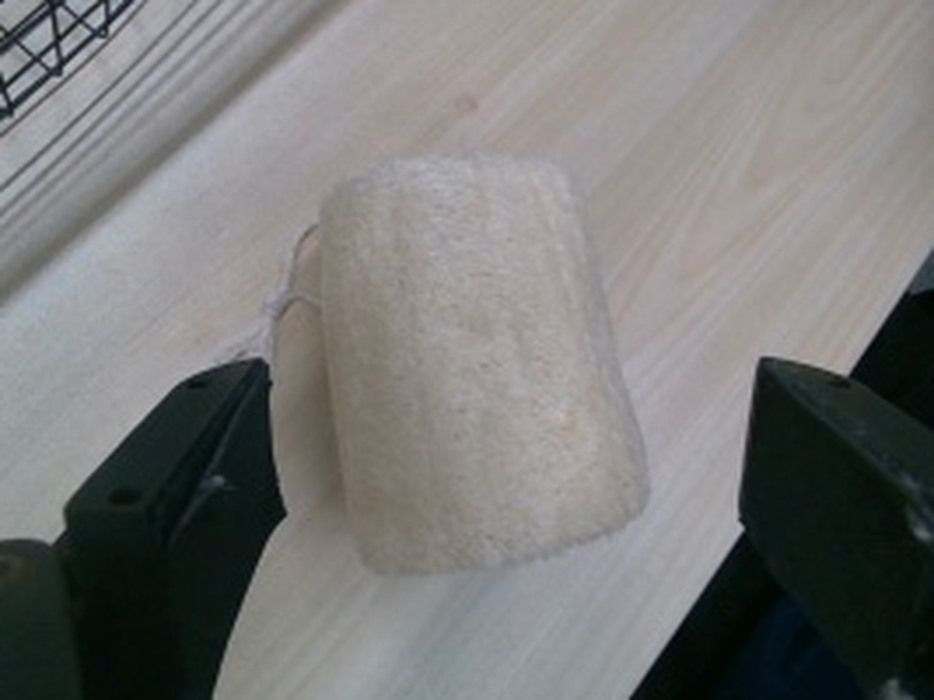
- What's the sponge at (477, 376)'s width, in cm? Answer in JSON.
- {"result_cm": 5.6}
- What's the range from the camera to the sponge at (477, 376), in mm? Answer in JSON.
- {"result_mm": 138}
